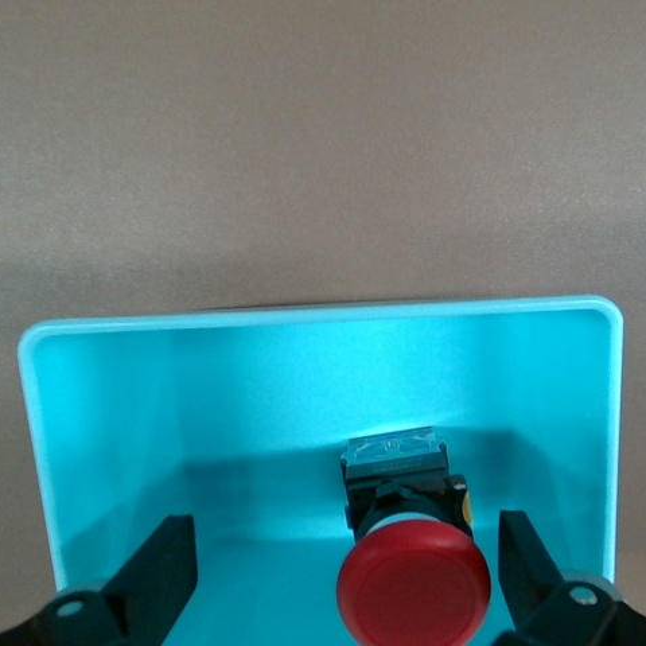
Horizontally, the red button at (x=412, y=586) is offset from the gripper to the right.
